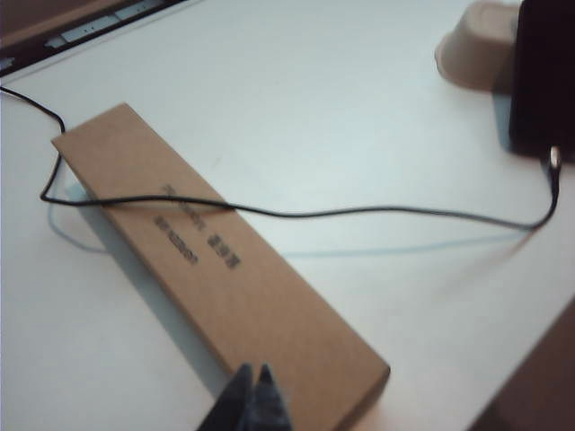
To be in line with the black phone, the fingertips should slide two hundred thirty-six millimetres to the right.
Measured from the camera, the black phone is three hundred eighty-one millimetres away.
